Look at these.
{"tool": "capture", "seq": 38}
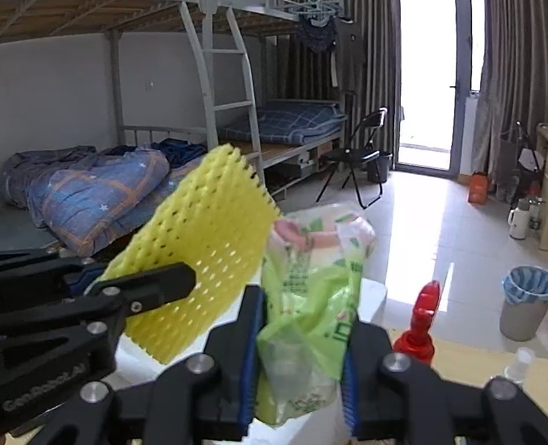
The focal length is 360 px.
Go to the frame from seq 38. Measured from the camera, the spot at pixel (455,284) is 1.7 m away.
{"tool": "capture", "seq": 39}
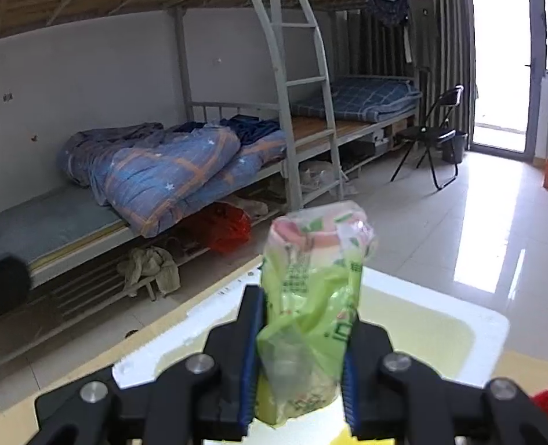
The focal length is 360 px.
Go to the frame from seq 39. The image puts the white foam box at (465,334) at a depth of 0.2 m.
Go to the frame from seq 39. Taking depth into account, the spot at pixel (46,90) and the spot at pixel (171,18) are 1.0 m apart.
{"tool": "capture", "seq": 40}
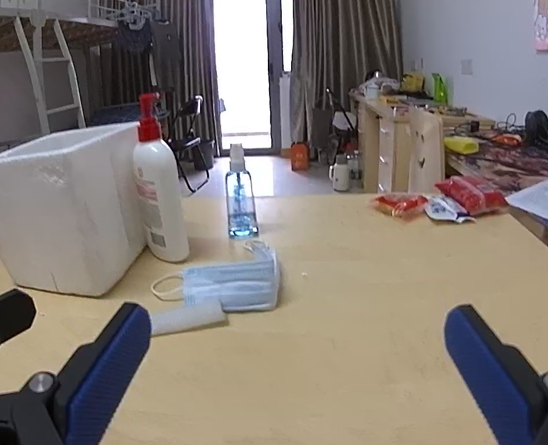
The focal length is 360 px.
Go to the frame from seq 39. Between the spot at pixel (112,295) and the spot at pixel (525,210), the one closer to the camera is the spot at pixel (112,295).
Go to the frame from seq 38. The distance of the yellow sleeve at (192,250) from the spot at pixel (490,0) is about 3.4 m.
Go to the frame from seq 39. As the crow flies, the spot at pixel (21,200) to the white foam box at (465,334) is 2.2 m.
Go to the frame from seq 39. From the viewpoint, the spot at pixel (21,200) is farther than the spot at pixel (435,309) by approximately 1.5 m.
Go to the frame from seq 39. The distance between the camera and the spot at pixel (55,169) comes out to 1.8 m.
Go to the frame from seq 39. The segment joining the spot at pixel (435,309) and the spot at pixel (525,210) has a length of 2.3 m.
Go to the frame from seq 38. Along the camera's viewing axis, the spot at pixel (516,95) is 2.4 m out.
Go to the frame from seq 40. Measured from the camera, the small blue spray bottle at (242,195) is 0.4 m away.
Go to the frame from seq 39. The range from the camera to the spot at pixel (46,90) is 1.6 m.
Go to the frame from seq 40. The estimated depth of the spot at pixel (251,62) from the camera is 3.4 m.
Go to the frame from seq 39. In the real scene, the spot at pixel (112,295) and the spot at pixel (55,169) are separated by 0.9 m, point to point.
